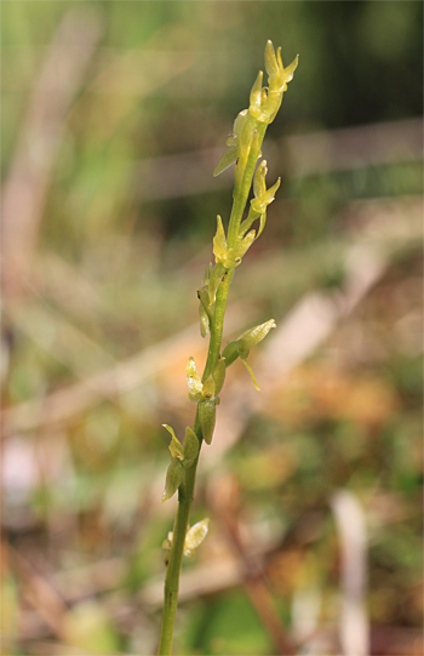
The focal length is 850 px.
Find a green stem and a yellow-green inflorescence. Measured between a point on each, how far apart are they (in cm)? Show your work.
Green stem: at (190, 483), depth ≈ 8.6 cm
Yellow-green inflorescence: at (231, 252), depth ≈ 8.2 cm
Difference across the image ≈ 2.3 cm
Depth difference = 8.6 - 8.2 = 0.4 cm
Straight-line distance = √(difference across the image² + depth difference²) = √(2.3² + 0.4²) = 2.3 cm
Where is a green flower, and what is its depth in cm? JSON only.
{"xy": [274, 89], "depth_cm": 8.2}
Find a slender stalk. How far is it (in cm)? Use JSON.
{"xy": [217, 313], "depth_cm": 8.3}
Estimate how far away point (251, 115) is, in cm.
8.2
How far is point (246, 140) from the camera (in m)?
0.082
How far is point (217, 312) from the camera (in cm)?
8.3
